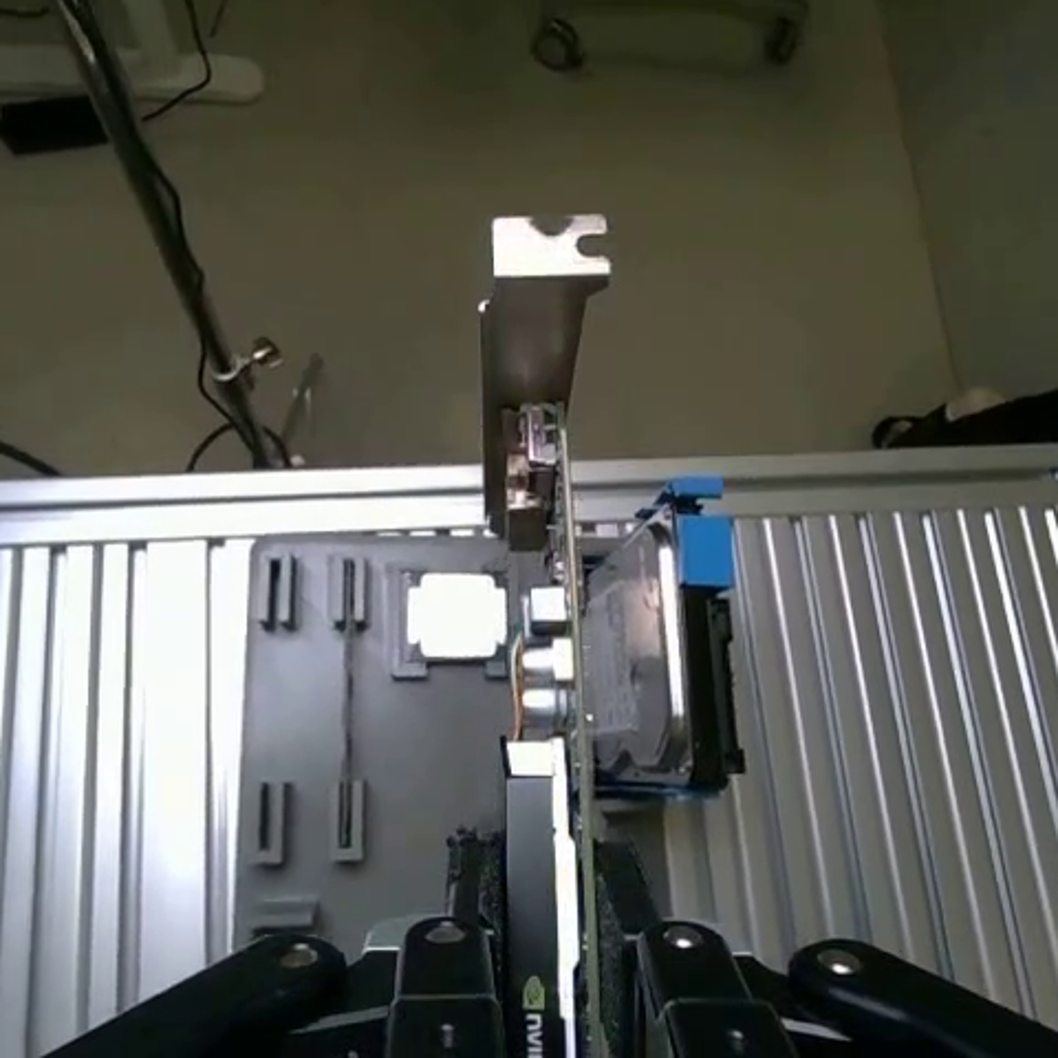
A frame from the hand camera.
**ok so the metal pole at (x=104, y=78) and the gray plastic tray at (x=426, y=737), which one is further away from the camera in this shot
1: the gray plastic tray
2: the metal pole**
1

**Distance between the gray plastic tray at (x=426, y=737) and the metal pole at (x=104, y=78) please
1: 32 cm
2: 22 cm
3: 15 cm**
1

